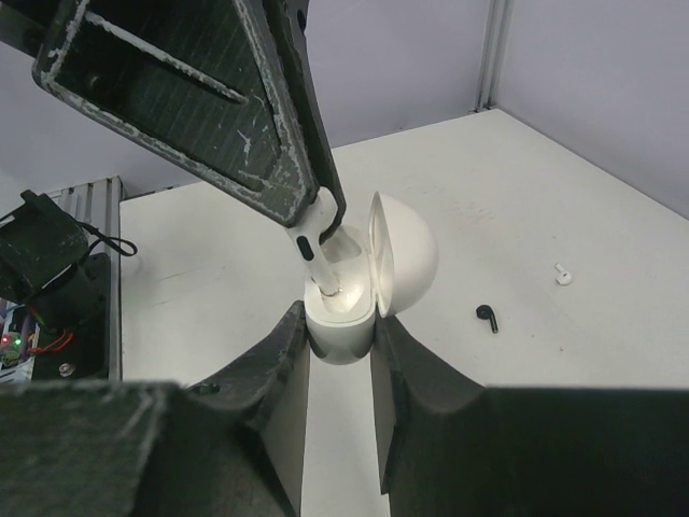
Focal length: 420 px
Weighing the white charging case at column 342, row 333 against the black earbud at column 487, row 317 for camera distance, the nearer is the white charging case.
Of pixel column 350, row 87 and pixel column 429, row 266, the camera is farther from pixel column 350, row 87.
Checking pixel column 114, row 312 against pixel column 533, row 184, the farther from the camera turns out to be pixel column 533, row 184.
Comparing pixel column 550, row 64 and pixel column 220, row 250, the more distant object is pixel column 550, row 64.
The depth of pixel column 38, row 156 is sixty-four centimetres.
